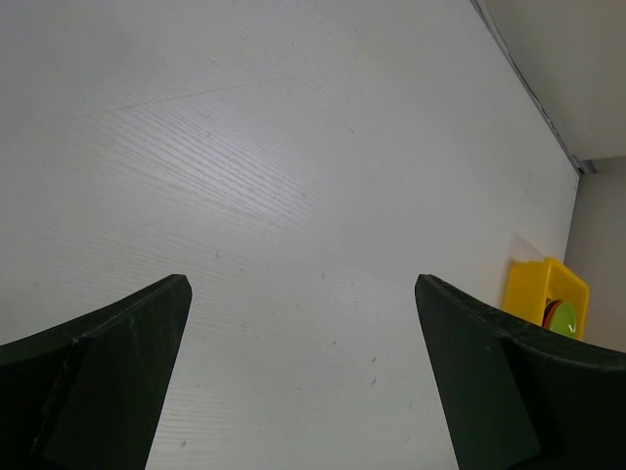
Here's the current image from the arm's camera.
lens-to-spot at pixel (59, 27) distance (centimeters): 22
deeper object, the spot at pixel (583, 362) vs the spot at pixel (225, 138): spot at pixel (225, 138)
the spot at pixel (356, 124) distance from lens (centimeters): 39
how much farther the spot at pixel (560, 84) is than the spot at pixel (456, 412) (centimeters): 55
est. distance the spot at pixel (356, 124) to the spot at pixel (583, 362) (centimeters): 35
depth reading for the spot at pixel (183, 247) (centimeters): 28
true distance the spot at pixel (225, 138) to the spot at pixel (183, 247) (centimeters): 9
